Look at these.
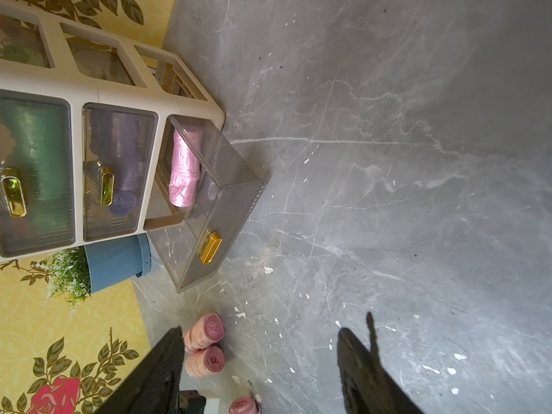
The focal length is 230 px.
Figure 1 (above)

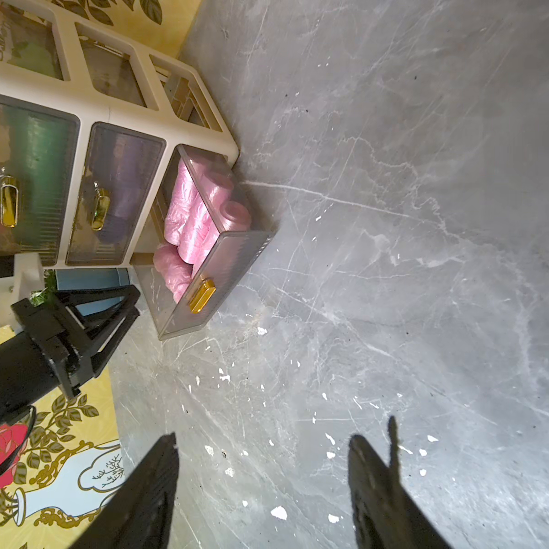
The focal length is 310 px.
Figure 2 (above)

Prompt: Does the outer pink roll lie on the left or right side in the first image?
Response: left

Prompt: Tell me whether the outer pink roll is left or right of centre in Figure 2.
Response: left

